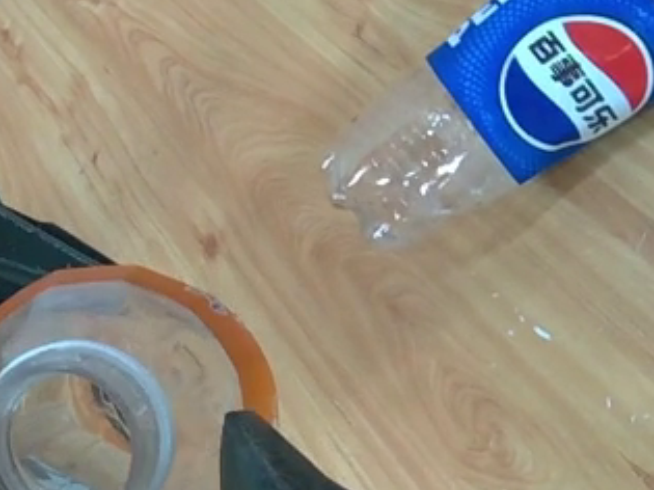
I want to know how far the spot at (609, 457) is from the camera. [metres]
approx. 0.371 metres
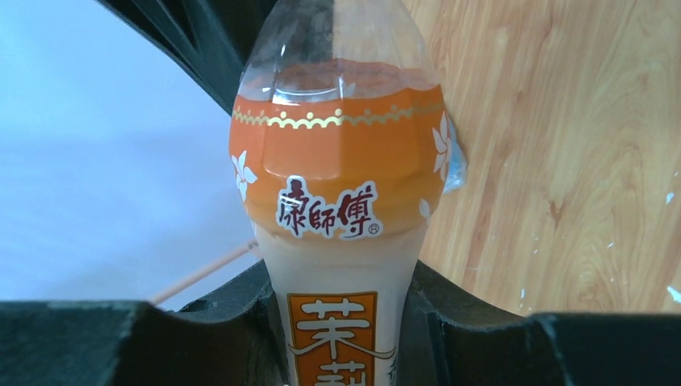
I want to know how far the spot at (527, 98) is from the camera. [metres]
approx. 0.308 metres
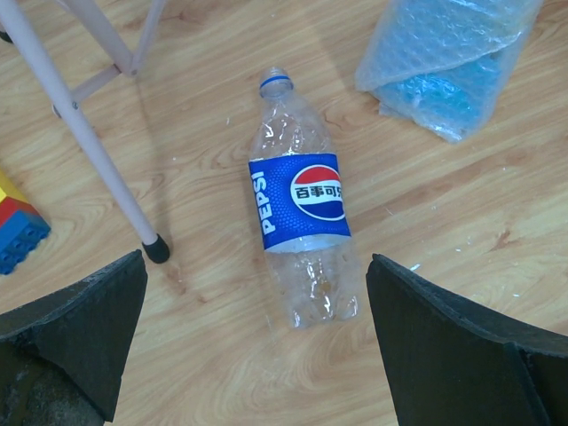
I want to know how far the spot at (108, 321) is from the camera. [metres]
approx. 0.108 metres
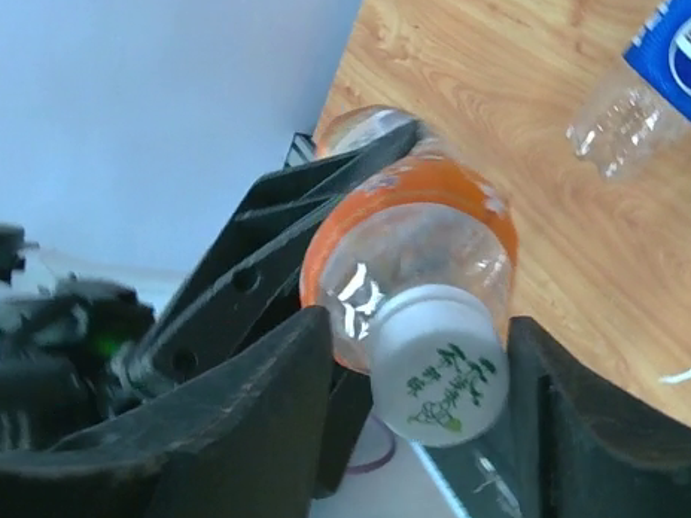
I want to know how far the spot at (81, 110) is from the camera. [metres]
approx. 0.735 metres
